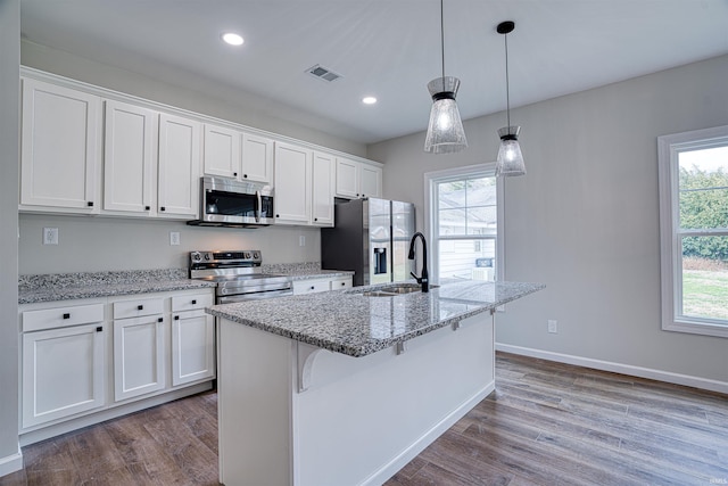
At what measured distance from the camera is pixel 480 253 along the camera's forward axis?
13.6ft

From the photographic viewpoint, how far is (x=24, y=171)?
2.25 metres

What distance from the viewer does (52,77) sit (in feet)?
7.73

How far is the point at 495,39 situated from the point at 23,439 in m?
3.98

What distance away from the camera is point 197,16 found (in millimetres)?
2260

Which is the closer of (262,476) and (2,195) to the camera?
(262,476)

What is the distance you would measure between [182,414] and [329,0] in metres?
2.90

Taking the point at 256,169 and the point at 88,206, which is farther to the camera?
the point at 256,169

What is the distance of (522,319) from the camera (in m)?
3.78

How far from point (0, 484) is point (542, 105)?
4.87 m

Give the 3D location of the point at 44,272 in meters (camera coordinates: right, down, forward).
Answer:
(-2.29, 0.21, 2.56)

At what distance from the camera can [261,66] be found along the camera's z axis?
2908 millimetres

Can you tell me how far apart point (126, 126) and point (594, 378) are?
4.35 metres

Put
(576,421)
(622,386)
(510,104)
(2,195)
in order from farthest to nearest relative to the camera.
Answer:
(510,104)
(622,386)
(576,421)
(2,195)

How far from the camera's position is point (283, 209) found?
12.3ft

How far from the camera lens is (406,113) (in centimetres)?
398

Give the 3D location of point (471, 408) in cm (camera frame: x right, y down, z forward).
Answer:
(77, 118, 255)

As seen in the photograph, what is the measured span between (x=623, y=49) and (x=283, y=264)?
11.9 ft

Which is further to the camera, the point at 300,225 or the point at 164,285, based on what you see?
the point at 300,225

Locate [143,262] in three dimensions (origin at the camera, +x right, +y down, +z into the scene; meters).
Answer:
(-1.87, 0.16, 3.03)

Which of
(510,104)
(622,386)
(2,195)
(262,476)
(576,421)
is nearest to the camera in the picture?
(262,476)

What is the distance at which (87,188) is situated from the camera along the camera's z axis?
8.22 feet

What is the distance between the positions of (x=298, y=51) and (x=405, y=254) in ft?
8.41
